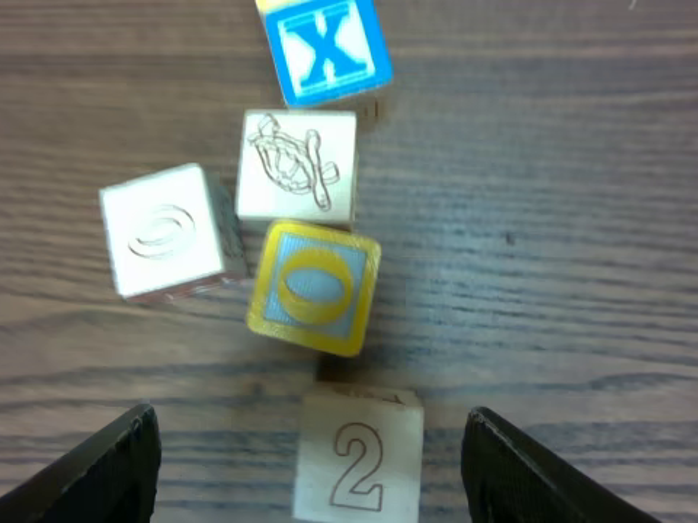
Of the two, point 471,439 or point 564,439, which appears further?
point 564,439

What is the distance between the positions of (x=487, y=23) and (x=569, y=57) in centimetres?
2.8

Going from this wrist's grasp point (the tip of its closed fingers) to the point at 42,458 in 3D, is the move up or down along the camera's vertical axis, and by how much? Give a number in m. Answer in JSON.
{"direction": "down", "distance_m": 0.031}

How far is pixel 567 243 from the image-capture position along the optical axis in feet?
0.487

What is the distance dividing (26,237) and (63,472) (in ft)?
0.405

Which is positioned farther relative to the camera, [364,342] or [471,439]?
[364,342]

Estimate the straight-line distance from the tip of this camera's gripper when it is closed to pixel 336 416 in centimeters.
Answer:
2.2

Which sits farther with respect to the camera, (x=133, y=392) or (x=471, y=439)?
(x=133, y=392)

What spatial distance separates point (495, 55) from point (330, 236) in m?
0.087

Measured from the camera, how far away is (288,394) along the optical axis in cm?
14.6

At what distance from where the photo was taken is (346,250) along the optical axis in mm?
120

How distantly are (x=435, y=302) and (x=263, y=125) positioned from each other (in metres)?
0.073

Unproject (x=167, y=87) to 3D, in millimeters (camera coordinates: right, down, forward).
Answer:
(-63, -61, 159)

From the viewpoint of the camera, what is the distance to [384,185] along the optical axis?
5.99 inches

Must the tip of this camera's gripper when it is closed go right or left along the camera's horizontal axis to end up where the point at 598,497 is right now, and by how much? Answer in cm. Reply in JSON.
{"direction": "right", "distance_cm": 4.0}

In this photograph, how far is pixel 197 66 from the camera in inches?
6.28

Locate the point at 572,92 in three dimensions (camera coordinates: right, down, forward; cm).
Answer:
(7.0, -5.3, 15.4)

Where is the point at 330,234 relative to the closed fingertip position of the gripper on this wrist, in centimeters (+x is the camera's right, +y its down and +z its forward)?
(0.4, -4.1, 2.6)

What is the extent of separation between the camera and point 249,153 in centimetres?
12.4

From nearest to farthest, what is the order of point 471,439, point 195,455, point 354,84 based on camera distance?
1. point 471,439
2. point 354,84
3. point 195,455

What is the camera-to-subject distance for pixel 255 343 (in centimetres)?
14.8

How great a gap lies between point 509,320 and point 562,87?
75 millimetres

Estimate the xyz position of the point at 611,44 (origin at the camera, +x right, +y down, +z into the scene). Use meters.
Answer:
(0.082, -0.069, 0.155)

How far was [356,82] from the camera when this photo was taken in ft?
0.405

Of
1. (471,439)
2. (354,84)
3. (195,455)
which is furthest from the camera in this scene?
(195,455)

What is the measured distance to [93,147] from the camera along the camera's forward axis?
157 mm

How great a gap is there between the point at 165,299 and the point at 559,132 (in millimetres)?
135
